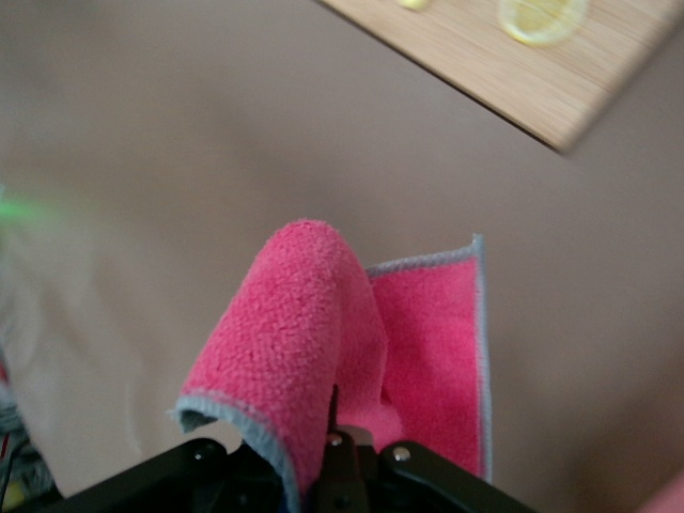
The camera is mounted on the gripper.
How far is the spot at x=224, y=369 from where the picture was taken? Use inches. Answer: 4.0 in or so.
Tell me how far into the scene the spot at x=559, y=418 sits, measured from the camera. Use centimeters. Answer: The depth is 35.6 cm.
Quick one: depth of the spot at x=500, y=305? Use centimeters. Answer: I'd estimate 37.6 cm.
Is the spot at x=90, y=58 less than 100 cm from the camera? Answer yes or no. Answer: yes
